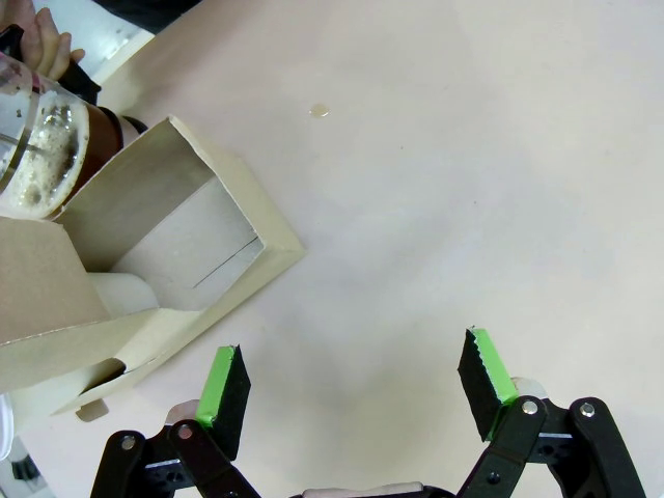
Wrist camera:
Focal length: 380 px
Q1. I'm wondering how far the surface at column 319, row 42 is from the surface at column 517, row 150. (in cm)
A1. approximately 16.5 cm

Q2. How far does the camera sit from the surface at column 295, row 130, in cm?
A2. approximately 25.3 cm

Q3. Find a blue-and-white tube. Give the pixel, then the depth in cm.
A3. not found

